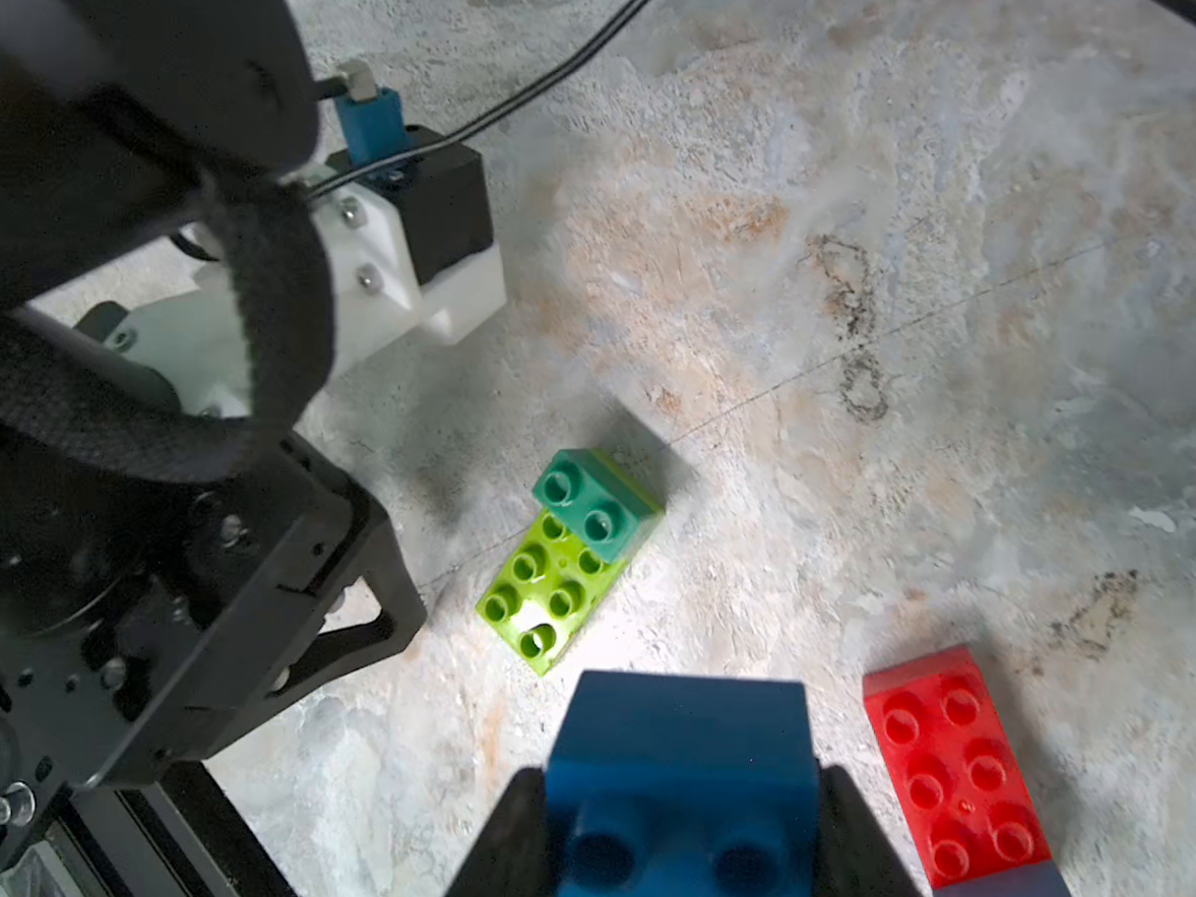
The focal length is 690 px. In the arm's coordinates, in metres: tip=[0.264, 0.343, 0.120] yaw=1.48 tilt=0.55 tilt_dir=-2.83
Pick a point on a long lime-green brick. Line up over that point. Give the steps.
Long lime-green brick: at (545, 586)
Going straight down, the gripper lands at: (669, 806)
Error right in the picture ~ -0.066 m
Error up in the picture ~ 0.004 m
Picture right, in the arm's axes = (cos(yaw), sin(yaw)) = (cos(1.48), sin(1.48)) = (0.091, 0.996)
Picture up, in the arm's axes = (-sin(yaw), cos(yaw)) = (-0.996, 0.091)
Move = error right * picture right + error up * picture up = -0.066 * (0.091, 0.996) + 0.004 * (-0.996, 0.091) = (-0.010, -0.065) m
Goal = tip + move = (0.264, 0.343) + (-0.010, -0.065) = (0.254, 0.278) m
Length of the move = sqrt((-0.010)**2 + (-0.065)**2) = 0.066 m
Lined up before the move (within 0.02 m)? 0.066 >= 0.02, so no
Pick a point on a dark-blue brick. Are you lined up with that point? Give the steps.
Dark-blue brick: at (682, 753)
Going straight down, the gripper lands at: (669, 806)
Error right in the picture ~ 0.004 m
Error up in the picture ~ 0.010 m
Picture right, in the arm's axes = (cos(yaw), sin(yaw)) = (cos(1.48), sin(1.48)) = (0.091, 0.996)
Picture up, in the arm's axes = (-sin(yaw), cos(yaw)) = (-0.996, 0.091)
Move = error right * picture right + error up * picture up = 0.004 * (0.091, 0.996) + 0.010 * (-0.996, 0.091) = (-0.010, 0.005) m
Goal = tip + move = (0.264, 0.343) + (-0.010, 0.005) = (0.254, 0.348) m
Length of the move = sqrt((-0.010)**2 + 0.005**2) = 0.011 m
Lined up (within 0.02 m)? 0.011 < 0.02, so yes
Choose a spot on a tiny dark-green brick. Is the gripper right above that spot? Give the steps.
Tiny dark-green brick: at (599, 503)
Going straight down, the gripper lands at: (669, 806)
Error right in the picture ~ -0.044 m
Error up in the picture ~ 0.030 m
Picture right, in the arm's axes = (cos(yaw), sin(yaw)) = (cos(1.48), sin(1.48)) = (0.091, 0.996)
Picture up, in the arm's axes = (-sin(yaw), cos(yaw)) = (-0.996, 0.091)
Move = error right * picture right + error up * picture up = -0.044 * (0.091, 0.996) + 0.030 * (-0.996, 0.091) = (-0.034, -0.041) m
Goal = tip + move = (0.264, 0.343) + (-0.034, -0.041) = (0.230, 0.302) m
Length of the move = sqrt((-0.034)**2 + (-0.041)**2) = 0.053 m
Lined up (within 0.02 m)? 0.053 >= 0.02, so no
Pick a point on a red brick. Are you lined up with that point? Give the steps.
Red brick: at (958, 778)
Going straight down, the gripper lands at: (669, 806)
Error right in the picture ~ 0.054 m
Error up in the picture ~ -0.035 m (as if seen from straight overhead; perspective puts the point's pixel above the landing spot)
Picture right, in the arm's axes = (cos(yaw), sin(yaw)) = (cos(1.48), sin(1.48)) = (0.091, 0.996)
Picture up, in the arm's axes = (-sin(yaw), cos(yaw)) = (-0.996, 0.091)
Move = error right * picture right + error up * picture up = 0.054 * (0.091, 0.996) + (-0.035) * (-0.996, 0.091) = (0.040, 0.051) m
Goal = tip + move = (0.264, 0.343) + (0.040, 0.051) = (0.304, 0.394) m
Length of the move = sqrt(0.040**2 + 0.051**2) = 0.065 m
Lined up (within 0.02 m)? 0.065 >= 0.02, so no
